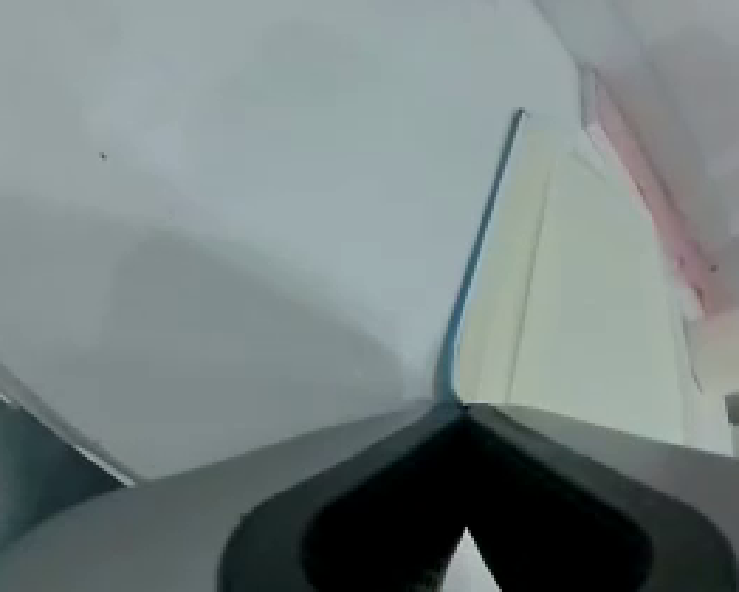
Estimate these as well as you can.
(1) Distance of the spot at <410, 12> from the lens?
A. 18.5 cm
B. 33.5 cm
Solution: A.
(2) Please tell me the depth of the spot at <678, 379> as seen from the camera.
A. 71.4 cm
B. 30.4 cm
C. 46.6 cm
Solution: B.
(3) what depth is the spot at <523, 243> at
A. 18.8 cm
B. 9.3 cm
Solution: A.
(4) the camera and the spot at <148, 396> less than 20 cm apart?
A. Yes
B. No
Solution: A.
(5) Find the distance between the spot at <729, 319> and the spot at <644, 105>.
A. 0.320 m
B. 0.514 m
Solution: A.
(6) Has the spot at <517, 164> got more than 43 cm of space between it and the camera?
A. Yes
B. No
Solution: B.
